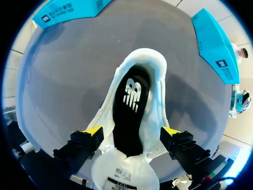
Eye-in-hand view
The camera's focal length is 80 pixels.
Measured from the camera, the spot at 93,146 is 3 in away.
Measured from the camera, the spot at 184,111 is 9 in away.
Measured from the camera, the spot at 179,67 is 8 in away.
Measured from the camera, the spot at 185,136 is 3 in away.
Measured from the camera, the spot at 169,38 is 8 in away.
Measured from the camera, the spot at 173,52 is 8 in away.
